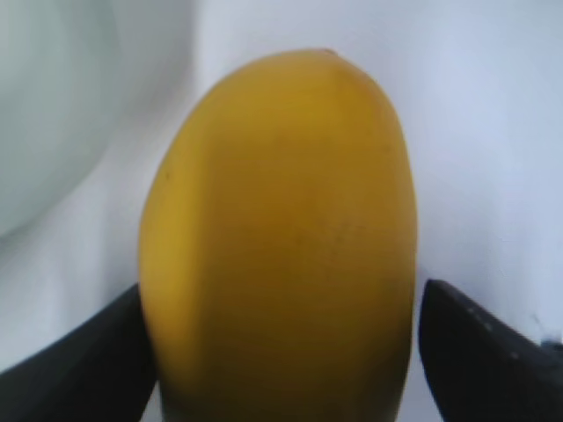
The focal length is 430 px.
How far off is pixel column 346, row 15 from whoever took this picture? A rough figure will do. 5 inches.
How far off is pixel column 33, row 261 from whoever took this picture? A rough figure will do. 5 inches.
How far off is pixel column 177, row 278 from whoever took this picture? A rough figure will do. 3 inches.
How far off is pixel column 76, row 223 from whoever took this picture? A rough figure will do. 5 inches.
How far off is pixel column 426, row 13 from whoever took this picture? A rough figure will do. 5 inches.
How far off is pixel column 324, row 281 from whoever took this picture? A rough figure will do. 3 inches.
